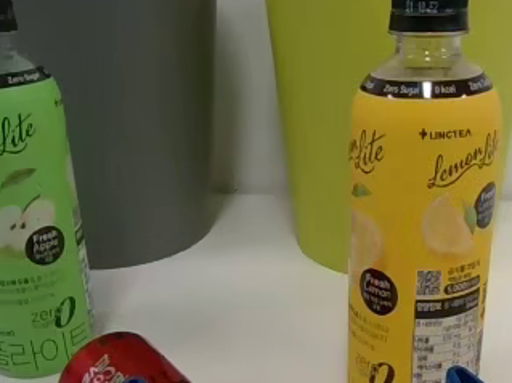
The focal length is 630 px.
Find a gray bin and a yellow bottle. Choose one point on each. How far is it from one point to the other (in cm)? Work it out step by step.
Gray bin: pixel (132, 58), depth: about 42.6 cm
Yellow bottle: pixel (424, 151), depth: about 24.1 cm
Gap in the image plane: about 17.9 cm
Depth gap = 42.6 - 24.1 = 18.5 cm
Straight-line distance = sqrt(gap in the image plane^2 + depth gap^2) = sqrt(17.9^2 + 18.5^2) = 25.7 cm
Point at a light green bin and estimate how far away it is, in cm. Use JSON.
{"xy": [328, 16], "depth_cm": 39.2}
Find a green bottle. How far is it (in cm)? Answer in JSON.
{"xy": [2, 140], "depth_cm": 29.1}
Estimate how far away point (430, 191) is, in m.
0.247
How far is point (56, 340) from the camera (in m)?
0.345
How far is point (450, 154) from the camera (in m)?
0.242
